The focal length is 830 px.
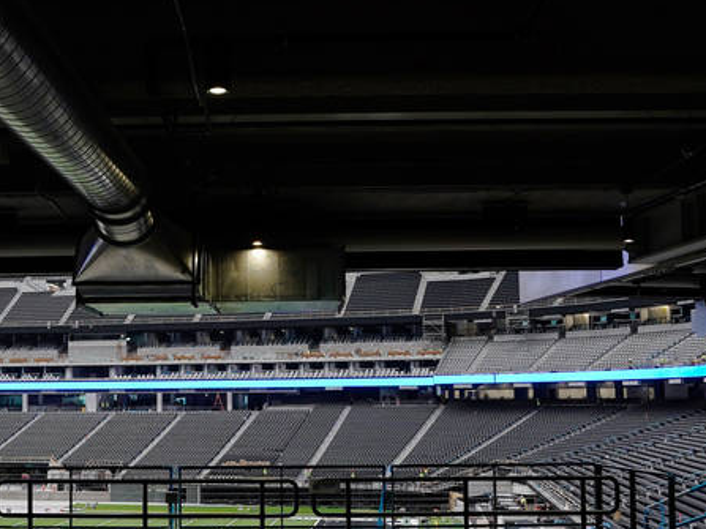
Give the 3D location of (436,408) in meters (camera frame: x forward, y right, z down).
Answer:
(37.32, 3.60, 6.51)

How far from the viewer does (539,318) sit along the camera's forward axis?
3786cm

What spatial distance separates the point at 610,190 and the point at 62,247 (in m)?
5.62

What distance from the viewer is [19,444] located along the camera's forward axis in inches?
1340

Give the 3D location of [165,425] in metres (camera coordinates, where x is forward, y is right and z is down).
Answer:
(35.89, -8.48, 7.24)

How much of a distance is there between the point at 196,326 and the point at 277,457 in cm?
1080

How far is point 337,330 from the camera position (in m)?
41.2

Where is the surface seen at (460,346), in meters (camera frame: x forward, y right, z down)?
(38.77, 4.78, 3.88)

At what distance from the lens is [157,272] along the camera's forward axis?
706 cm

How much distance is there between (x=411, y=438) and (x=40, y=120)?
101 feet

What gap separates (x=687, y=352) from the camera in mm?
30187

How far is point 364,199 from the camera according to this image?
839 cm

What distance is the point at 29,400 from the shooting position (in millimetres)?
41442

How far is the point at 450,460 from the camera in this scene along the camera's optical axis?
31.0m

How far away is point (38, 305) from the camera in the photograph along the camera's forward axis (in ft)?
137
